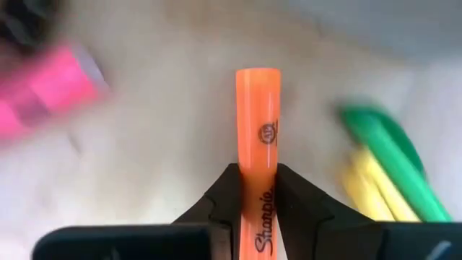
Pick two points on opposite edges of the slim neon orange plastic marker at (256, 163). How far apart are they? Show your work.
True span ≈ 1.5 cm
Endpoints: (238, 163), (276, 163)
Apparent span = 276 - 238 = 38 px
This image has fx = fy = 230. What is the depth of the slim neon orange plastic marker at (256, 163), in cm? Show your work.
Depth = focal length × true span / apparent span = 230 × 1.5 / 38 = 9.1 cm
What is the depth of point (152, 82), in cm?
9.3
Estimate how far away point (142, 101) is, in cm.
9.4
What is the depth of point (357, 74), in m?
0.098
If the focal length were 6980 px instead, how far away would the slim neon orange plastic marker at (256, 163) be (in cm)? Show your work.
Depth = focal length × true span / apparent span = 6980 × 1.5 / 38 = 275.5 cm
